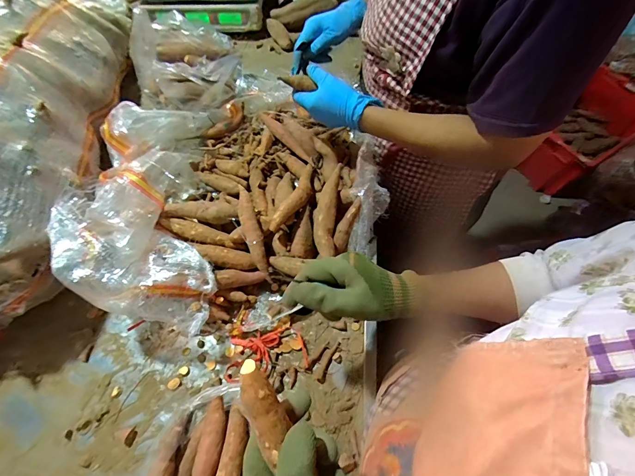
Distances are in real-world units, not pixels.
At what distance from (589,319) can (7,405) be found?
725mm

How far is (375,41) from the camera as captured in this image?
20.22 inches

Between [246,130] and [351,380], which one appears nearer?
[351,380]

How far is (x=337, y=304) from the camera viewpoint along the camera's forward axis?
0.34 meters

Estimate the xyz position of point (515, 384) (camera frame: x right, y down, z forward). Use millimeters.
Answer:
(129, 95, 212)

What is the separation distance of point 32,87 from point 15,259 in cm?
29.7

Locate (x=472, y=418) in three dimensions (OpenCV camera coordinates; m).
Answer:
(0.103, 0.121, 0.218)

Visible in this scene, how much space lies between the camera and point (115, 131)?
1.929ft

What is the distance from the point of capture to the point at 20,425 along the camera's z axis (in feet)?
1.56

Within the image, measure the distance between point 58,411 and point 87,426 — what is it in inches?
2.04

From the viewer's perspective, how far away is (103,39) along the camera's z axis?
2.356 ft

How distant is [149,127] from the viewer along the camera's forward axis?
0.64 m

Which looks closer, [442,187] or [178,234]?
[178,234]

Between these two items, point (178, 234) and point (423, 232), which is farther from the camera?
point (423, 232)

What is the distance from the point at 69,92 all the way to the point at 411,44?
591mm

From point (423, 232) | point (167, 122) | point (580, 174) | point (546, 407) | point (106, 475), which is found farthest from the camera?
point (580, 174)

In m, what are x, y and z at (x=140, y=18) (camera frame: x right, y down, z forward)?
(-0.308, -0.381, 0.566)

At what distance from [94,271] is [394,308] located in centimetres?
38.8

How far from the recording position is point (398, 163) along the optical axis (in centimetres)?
62.6

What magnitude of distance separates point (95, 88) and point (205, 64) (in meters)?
0.23

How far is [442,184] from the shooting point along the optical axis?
0.62 meters

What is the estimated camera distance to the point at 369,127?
1.731ft

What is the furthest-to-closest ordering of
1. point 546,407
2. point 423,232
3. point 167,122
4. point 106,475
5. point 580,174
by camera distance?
point 580,174 → point 423,232 → point 167,122 → point 106,475 → point 546,407
